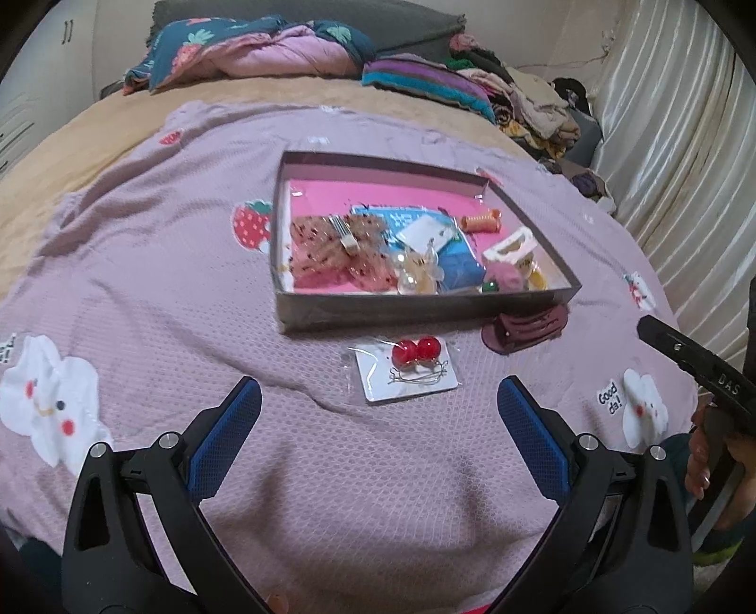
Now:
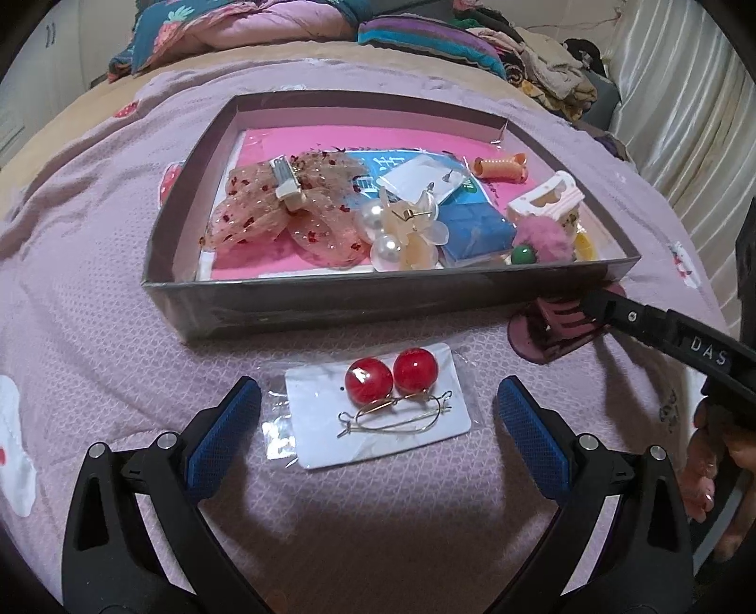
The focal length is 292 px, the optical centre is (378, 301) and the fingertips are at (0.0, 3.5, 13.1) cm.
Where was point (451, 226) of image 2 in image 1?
[445, 269]
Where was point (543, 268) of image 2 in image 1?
[500, 295]
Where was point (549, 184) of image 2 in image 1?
[512, 238]
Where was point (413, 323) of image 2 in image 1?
[422, 326]
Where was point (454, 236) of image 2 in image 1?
[447, 275]
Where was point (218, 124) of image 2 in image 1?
[278, 178]
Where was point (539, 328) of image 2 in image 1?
[502, 333]
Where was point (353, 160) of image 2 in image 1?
[380, 218]
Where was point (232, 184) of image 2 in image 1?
[300, 230]
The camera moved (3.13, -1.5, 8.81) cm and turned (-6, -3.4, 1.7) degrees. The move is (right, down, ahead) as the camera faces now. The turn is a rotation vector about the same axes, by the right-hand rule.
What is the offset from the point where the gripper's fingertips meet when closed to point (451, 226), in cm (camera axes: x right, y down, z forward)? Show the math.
Match in image 1: (445, 269)
Lens distortion: small
Corrected for the turn = (445, 269) rotated by (6, 3.4, -1.7) degrees = (463, 234)
Disparity in x = 463 - 451 = 12 px
Pixels from centre = 463 - 378 = 85 px
Depth = (focal length · move right - pixels from centre · move ahead) / disparity = (292 · 3.13 - 85 · 8.81) / 12 = (913.96 - 748.85) / 12 = 165.11 / 12 = 13.8 cm
Right of the camera ≈ 3.6 cm
Down from the camera ≈ -3.7 cm
Offset = (right, down, depth) - fingertips = (3.6, -3.7, 13.8) - (0.0, 3.5, 13.1) = (3.6, -7.2, 0.7) cm
If I closed now, would that point be between the fingertips? no
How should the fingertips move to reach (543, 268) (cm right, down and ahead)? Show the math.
Match in image 1: (500, 295)
Lens distortion: too large to triangulate
Depth by eye ≈ 11.8 cm
Right of the camera ≈ 7.6 cm
Down from the camera ≈ -1.5 cm
Offset = (right, down, depth) - fingertips = (7.6, -1.5, 11.8) - (0.0, 3.5, 13.1) = (7.6, -5.0, -1.3) cm
If I closed now, would that point be between the fingertips? no
